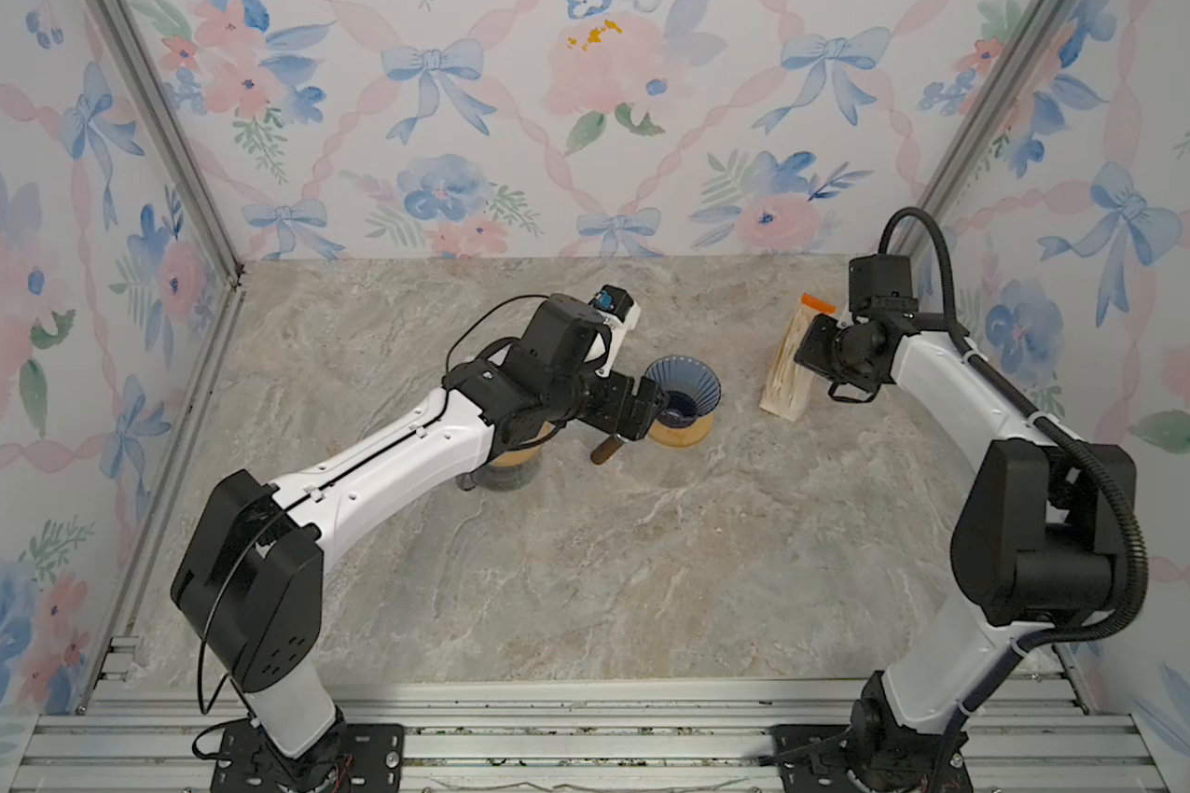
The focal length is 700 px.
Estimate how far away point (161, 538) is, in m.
0.935
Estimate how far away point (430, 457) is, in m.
0.534
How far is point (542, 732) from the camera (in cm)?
78.5
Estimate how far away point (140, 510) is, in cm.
98.3
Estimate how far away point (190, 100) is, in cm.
101.5
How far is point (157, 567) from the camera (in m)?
0.904
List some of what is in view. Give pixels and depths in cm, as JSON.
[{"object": "aluminium base rail", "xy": [491, 774], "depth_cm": 74.8}]
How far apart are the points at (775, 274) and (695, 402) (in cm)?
44.4
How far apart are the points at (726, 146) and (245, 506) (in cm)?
90.0
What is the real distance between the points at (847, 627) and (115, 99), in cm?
116.1
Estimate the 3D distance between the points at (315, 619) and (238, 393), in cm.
66.2
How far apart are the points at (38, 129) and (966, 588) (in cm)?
101.0
